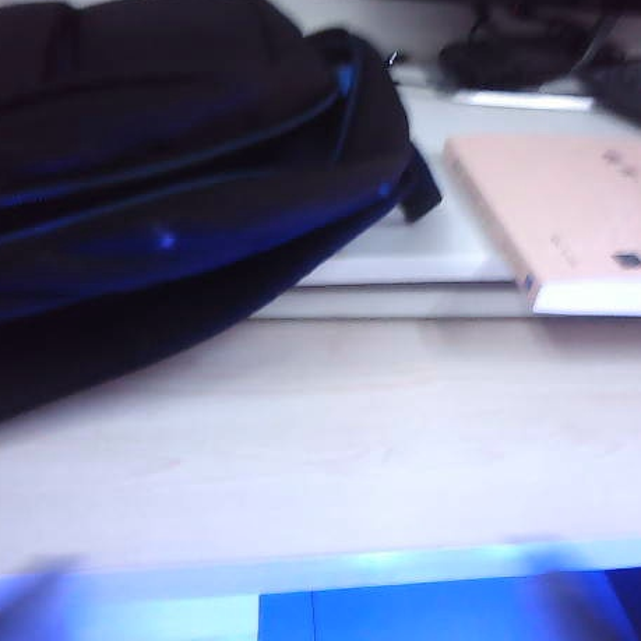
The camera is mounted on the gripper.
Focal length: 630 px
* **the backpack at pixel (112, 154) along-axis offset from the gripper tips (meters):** 0.17
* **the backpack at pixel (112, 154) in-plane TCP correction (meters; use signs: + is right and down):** -0.09, -0.01
